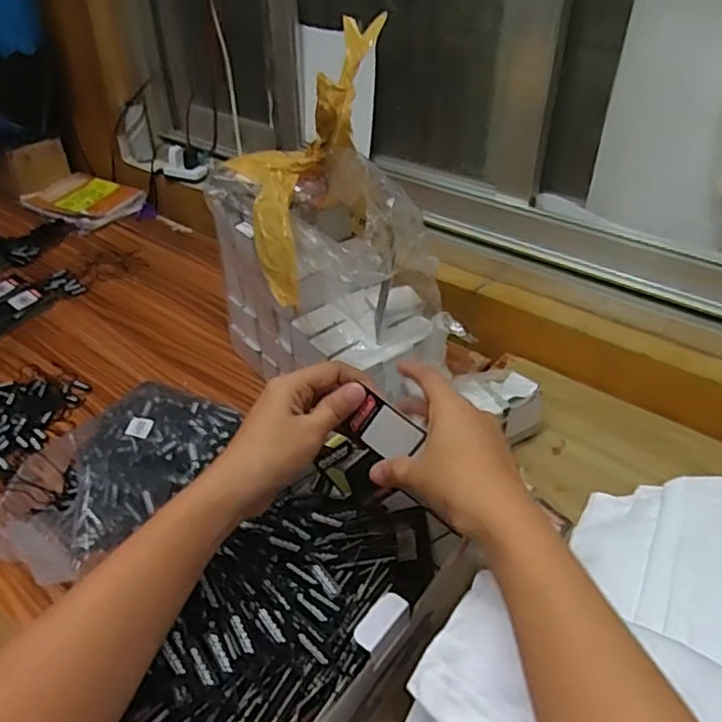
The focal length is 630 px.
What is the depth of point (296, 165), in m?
0.508
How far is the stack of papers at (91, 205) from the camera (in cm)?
120.8
